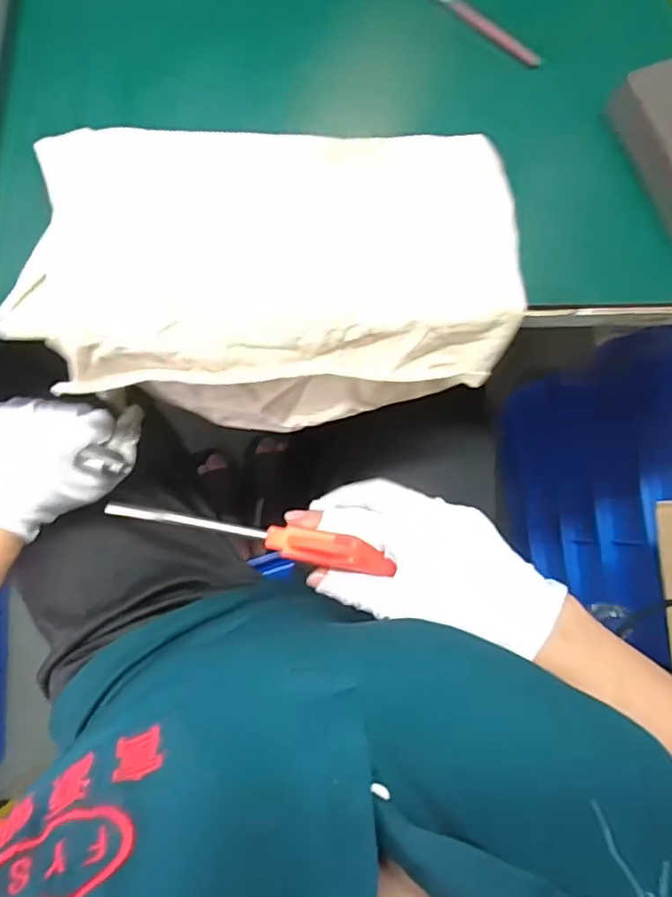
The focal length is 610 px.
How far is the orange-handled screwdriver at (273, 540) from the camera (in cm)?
33.4
